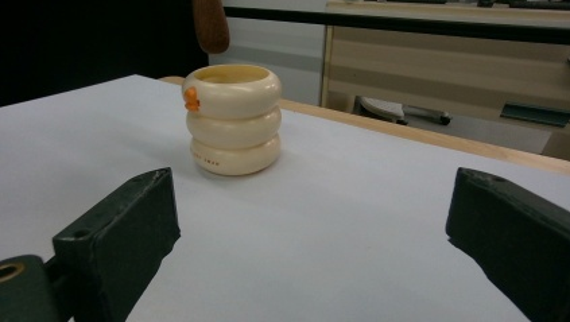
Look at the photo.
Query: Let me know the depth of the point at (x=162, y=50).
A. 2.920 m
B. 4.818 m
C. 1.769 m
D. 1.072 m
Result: D
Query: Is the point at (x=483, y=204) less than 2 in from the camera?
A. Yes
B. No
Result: B
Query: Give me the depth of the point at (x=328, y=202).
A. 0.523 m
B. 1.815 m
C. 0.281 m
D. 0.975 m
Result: C
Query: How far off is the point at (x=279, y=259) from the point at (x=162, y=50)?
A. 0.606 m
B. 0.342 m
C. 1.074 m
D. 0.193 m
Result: C
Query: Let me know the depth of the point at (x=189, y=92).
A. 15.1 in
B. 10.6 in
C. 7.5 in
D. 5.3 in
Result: B
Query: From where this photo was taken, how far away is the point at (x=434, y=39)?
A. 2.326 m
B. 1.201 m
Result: B
